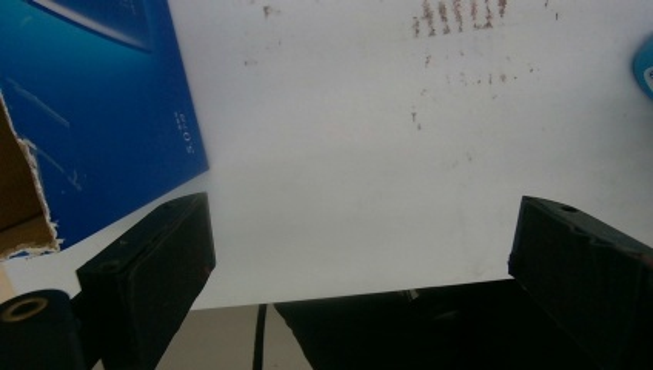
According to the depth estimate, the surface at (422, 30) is 0.26 meters from the camera.
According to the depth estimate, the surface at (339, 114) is 0.28 meters from the camera.
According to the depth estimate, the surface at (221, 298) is 0.33 meters from the camera.
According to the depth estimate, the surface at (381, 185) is 0.30 meters from the camera.
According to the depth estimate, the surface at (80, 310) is 0.06 meters from the camera.
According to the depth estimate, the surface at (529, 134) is 0.28 meters from the camera.
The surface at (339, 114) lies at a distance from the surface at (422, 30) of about 0.09 meters.
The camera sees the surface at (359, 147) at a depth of 0.29 meters.
